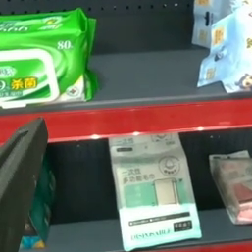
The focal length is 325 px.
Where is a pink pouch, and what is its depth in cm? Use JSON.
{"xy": [247, 187], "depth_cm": 77.6}
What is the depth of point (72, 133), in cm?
42.2
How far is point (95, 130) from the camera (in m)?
0.426
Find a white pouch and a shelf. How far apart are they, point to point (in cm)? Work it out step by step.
White pouch: pixel (154, 190), depth ≈ 71.0 cm
Shelf: pixel (159, 118), depth ≈ 43.1 cm
Offset across the image ≈ 13.7 cm
Depth offset = 71.0 - 43.1 = 27.9 cm
Total distance = sqrt(offset across the image^2 + depth offset^2) = sqrt(13.7^2 + 27.9^2) = 31.1 cm
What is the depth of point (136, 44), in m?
0.550
